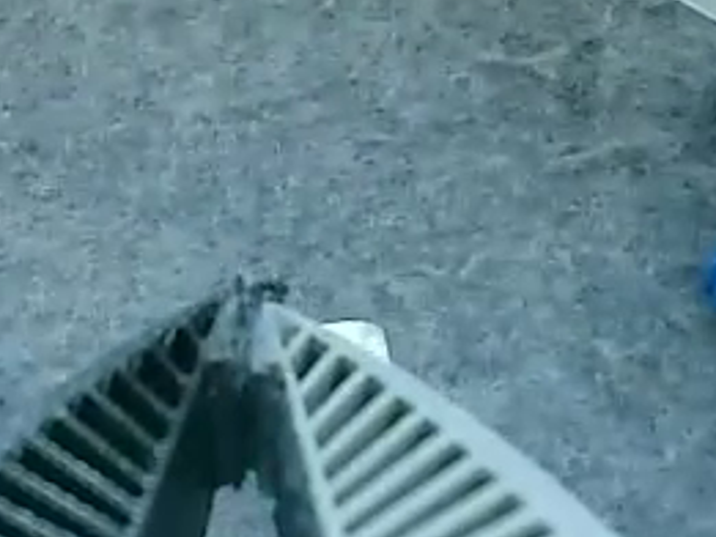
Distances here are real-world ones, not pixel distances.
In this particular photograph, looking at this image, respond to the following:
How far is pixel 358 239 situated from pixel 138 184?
1.84 inches

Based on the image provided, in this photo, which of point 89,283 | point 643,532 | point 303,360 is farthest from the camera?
point 89,283

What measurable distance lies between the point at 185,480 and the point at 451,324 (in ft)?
0.393

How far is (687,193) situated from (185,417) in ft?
0.476

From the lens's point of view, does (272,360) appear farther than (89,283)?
No

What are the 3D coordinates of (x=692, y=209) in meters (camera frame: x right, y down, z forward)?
(0.061, -0.011, 0.232)

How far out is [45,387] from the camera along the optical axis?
23.0 centimetres

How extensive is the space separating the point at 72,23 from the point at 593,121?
0.115 metres

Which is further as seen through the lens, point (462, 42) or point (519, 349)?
point (462, 42)

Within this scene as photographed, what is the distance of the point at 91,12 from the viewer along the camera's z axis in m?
0.269

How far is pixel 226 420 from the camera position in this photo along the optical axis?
12.4 cm

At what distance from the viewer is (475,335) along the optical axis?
226 mm

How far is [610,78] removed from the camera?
24.7 cm

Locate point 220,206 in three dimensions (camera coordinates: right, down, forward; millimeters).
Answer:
(-27, -12, 243)

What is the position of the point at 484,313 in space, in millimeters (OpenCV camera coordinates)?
(23, 8, 228)

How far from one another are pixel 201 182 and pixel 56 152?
3.3cm

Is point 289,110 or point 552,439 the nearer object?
point 552,439

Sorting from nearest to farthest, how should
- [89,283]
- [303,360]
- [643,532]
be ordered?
[303,360] → [643,532] → [89,283]

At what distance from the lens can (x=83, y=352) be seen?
0.763ft

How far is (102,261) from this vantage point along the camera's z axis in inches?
9.48

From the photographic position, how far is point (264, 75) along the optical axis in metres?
0.256

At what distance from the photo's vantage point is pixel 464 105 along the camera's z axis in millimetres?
247

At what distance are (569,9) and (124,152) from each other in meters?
0.096
